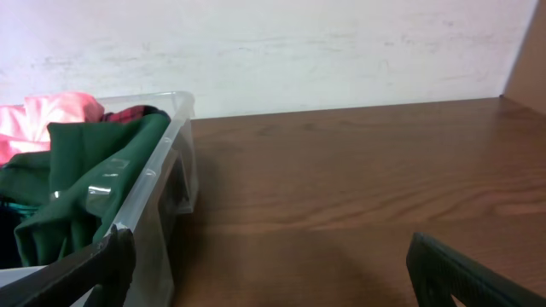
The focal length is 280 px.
<question>Where's the green cloth seen at (95, 175) relative to the claw, left or right?</question>
<answer>From what I can see, left.</answer>
<question>fingertips—the container seen at (158, 178) distance? A rough figure will do.</question>
<answer>I estimate 15 centimeters.</answer>
<question>What is the depth gap between the gripper fingertips and the green cloth seen at (95, 175), along the approach direction only? A rough figure will do.</question>
<answer>Roughly 9 centimeters.</answer>
